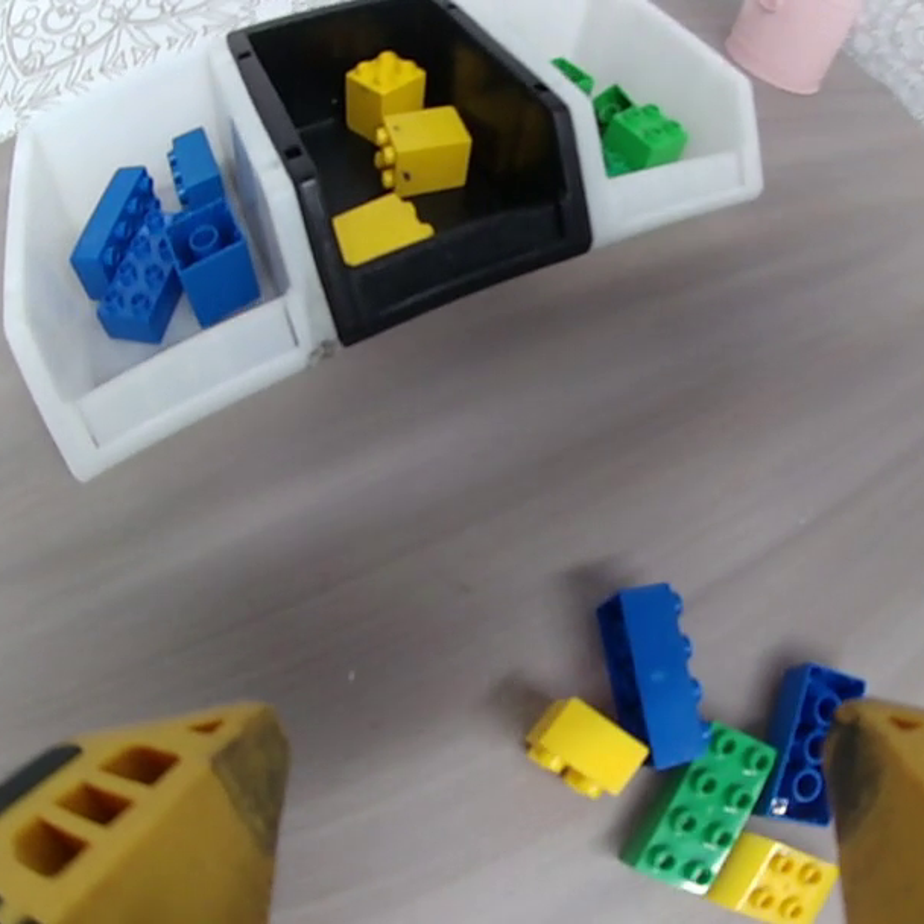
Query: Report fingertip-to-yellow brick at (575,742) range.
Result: Looks like 10.7 cm.
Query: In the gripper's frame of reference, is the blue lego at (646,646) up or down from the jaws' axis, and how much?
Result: Move 7.0 cm down.
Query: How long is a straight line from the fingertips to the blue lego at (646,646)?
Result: It measures 12.0 cm.
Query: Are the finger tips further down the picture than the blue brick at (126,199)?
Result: Yes.
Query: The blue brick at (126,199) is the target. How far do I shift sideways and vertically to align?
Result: Roughly 20.2 cm left and 7.9 cm up.
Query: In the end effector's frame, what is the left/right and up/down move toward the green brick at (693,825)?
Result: Just 5.0 cm right and 12.2 cm down.
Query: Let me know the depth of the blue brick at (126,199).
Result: 23.5 cm or so.
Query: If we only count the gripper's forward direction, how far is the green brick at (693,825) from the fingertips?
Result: The green brick at (693,825) is 4.6 cm ahead.
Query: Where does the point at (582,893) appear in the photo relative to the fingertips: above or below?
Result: The point at (582,893) appears below the fingertips in the photo.
